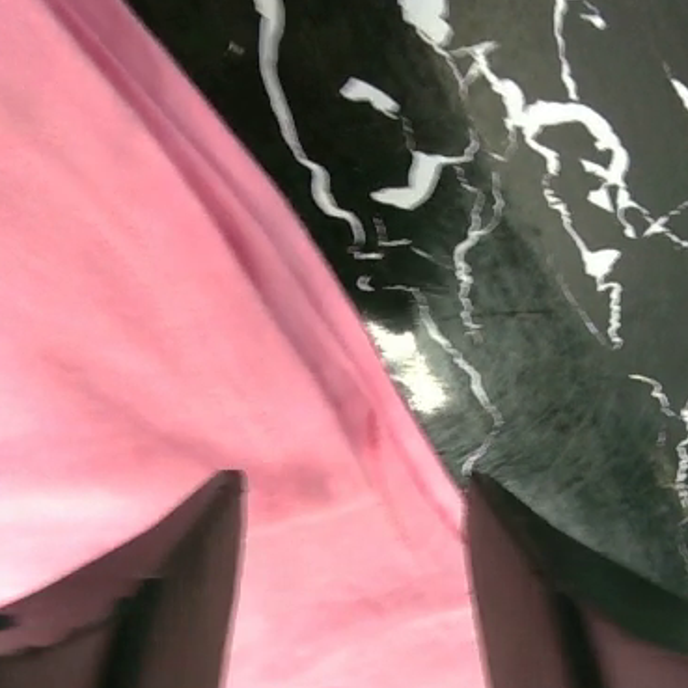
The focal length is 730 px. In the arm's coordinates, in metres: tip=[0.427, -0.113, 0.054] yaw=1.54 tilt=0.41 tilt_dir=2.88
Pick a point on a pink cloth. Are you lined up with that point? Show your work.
Pink cloth: at (43, 304)
Going straight down, the gripper lands at: (336, 400)
Error right in the picture ≈ -0.065 m
Error up in the picture ≈ 0.030 m
Picture right, in the arm's axes = (cos(yaw), sin(yaw)) = (cos(1.54), sin(1.54)) = (0.031, 1.000)
Picture up, in the arm's axes = (-sin(yaw), cos(yaw)) = (-1.000, 0.031)
Move = error right × picture right + error up × picture up = -0.065 × (0.031, 1.000) + 0.030 × (-1.000, 0.031) = (-0.032, -0.064) m
Target = tip + move = (0.427, -0.113) + (-0.032, -0.064) = (0.395, -0.177) m
Length of the move = √((-0.032)² + (-0.064)²) = 0.072 m
Lined up (within 0.02 m)? 0.072 ≥ 0.02, so no
